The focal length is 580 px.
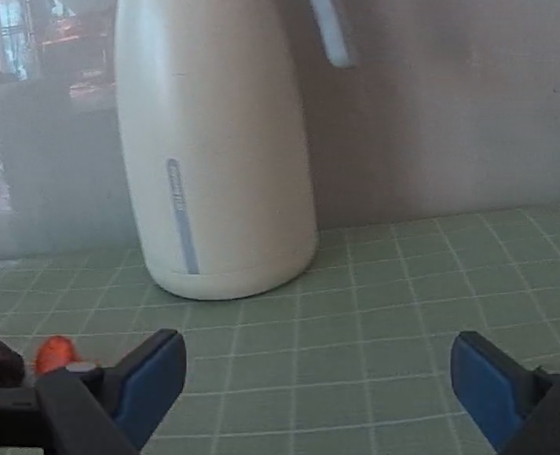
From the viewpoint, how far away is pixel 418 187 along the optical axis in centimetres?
48.4

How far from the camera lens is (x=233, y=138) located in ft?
1.151

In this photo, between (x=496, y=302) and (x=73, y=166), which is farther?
(x=73, y=166)

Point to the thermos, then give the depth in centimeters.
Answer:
(216, 109), 34.5 centimeters

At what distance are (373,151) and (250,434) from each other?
0.281 m

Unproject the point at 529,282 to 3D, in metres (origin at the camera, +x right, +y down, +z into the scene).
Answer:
(0.158, 0.036, 0.348)

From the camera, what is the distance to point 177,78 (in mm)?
341

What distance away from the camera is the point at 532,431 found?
0.071 m

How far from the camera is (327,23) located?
336 millimetres

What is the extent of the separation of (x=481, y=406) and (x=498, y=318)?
228 millimetres

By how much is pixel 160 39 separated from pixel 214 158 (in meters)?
0.080

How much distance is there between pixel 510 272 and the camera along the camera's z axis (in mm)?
362

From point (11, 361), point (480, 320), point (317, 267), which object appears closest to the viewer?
point (11, 361)

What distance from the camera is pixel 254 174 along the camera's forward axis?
1.184 ft

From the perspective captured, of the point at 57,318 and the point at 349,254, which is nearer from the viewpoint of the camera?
the point at 57,318

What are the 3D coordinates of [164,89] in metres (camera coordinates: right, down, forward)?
(-0.071, -0.083, 0.345)

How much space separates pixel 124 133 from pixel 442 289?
23.0 centimetres

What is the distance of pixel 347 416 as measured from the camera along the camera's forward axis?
0.266 metres
